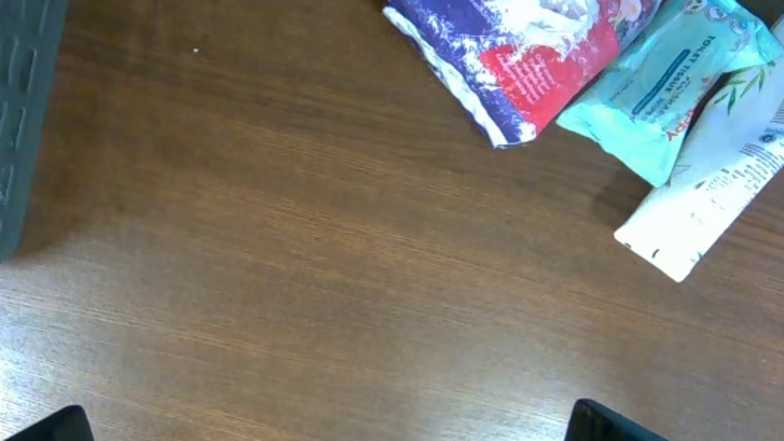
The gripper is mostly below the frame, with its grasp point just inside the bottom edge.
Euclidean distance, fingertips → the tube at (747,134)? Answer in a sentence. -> From the end effector fingertips to the tube at (747,134) it is 37.4 centimetres.
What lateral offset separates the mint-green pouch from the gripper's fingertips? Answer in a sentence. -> Measured sideways from the fingers, the position of the mint-green pouch is 23.9 centimetres right.
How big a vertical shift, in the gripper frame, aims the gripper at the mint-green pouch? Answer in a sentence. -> To bring the jaws onto the mint-green pouch vertically in the wrist view, the gripper should travel 6.6 centimetres up.
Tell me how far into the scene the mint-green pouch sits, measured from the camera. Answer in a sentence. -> The mint-green pouch has a depth from the camera of 30.5 centimetres.
